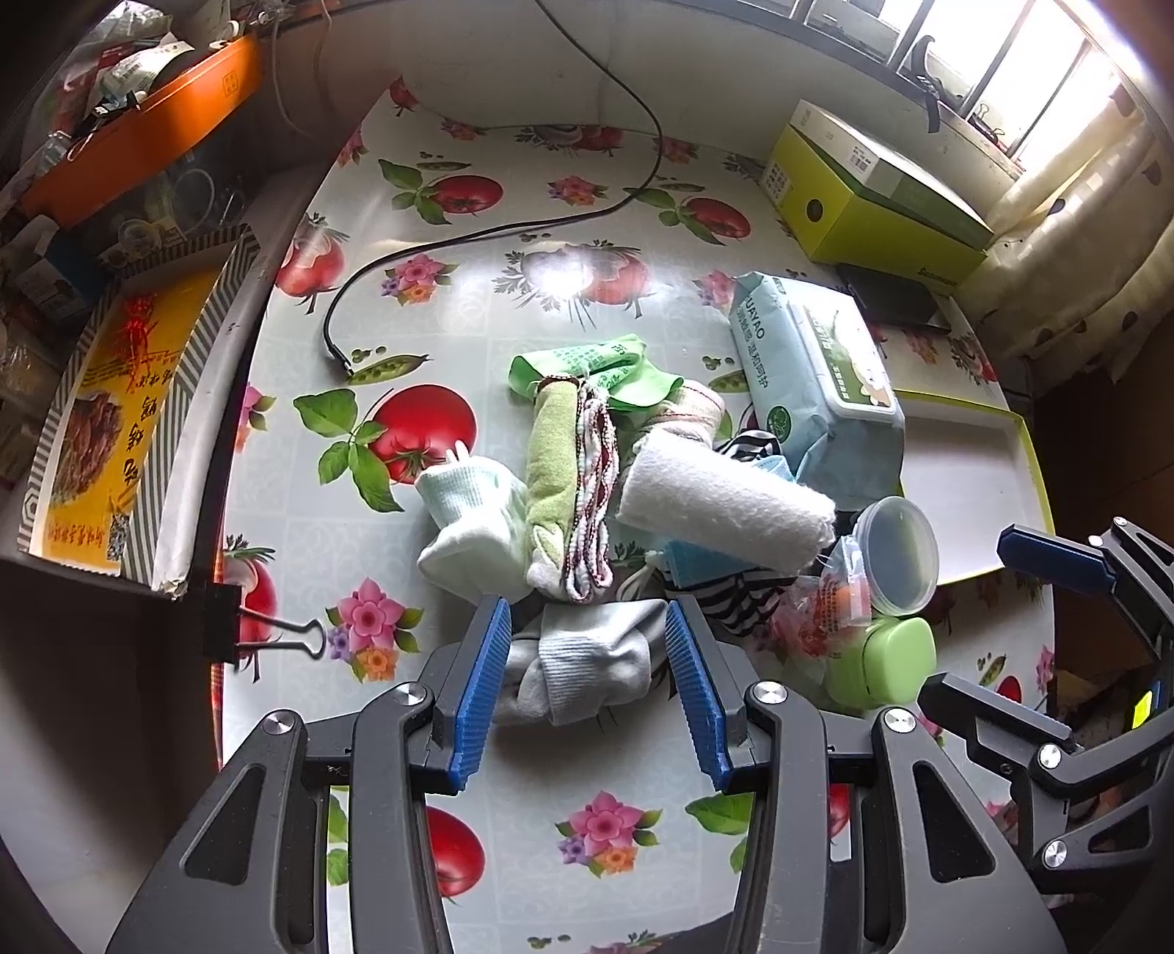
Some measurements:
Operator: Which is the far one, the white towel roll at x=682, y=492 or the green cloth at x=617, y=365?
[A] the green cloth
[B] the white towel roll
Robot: A
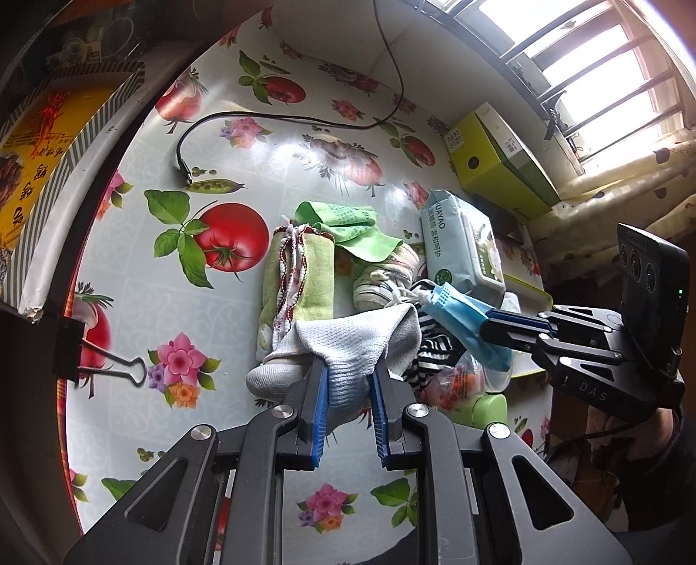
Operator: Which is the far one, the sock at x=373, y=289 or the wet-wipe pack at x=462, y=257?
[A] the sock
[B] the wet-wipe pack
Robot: B
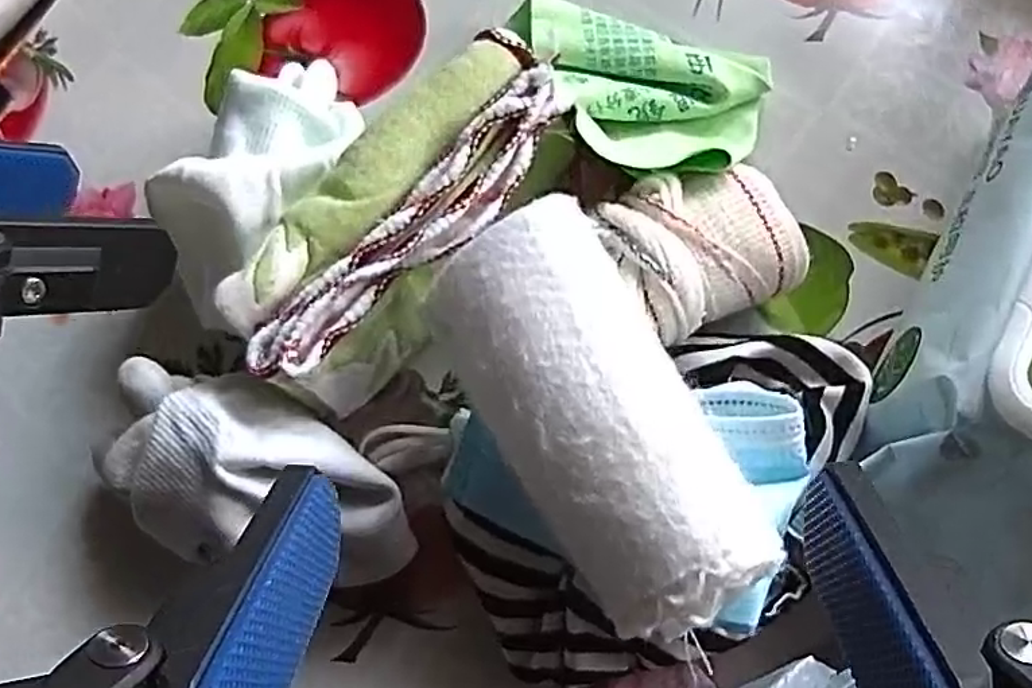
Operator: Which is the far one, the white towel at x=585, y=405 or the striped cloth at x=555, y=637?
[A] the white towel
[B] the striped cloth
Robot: B
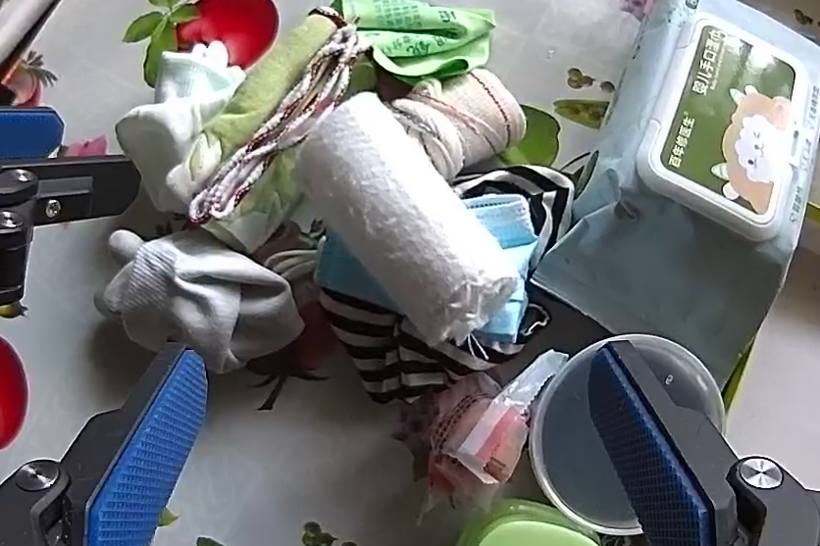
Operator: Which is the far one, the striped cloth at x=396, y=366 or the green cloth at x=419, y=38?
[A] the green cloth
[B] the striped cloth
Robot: A
